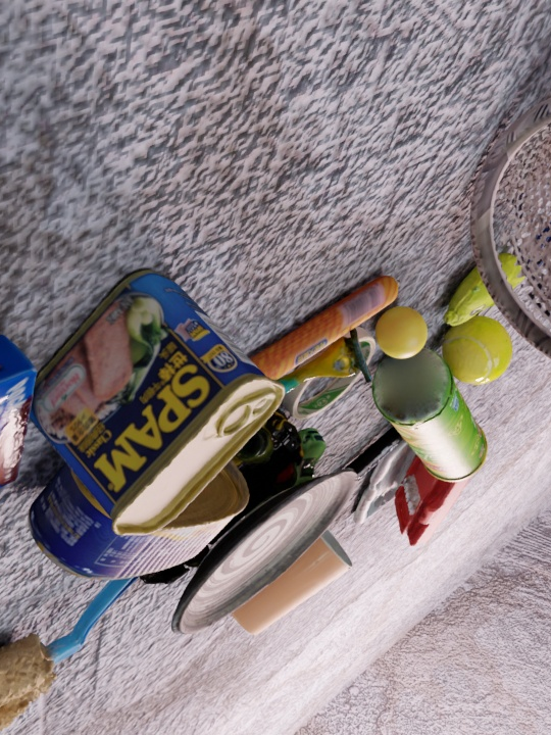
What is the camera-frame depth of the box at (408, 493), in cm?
108.4
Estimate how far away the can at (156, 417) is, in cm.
45.4
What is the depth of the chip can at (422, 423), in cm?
88.0
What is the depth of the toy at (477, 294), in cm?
81.4
